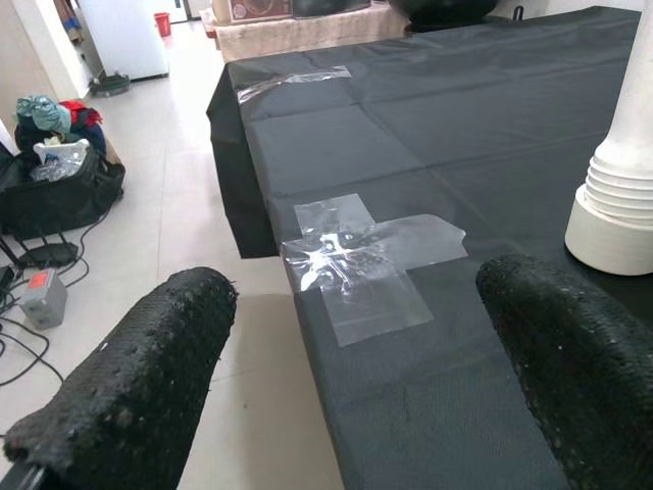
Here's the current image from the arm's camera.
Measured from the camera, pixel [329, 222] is 33 cm away.
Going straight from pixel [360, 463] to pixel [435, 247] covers 16 cm.
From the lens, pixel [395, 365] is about 22 cm away.
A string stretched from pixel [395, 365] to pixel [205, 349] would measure 15 cm.
